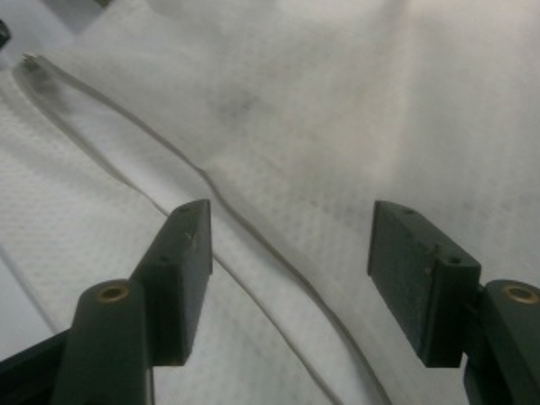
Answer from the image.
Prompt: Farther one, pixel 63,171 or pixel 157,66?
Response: pixel 157,66

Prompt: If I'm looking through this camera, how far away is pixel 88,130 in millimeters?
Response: 243

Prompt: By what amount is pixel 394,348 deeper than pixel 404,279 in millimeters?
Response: 92

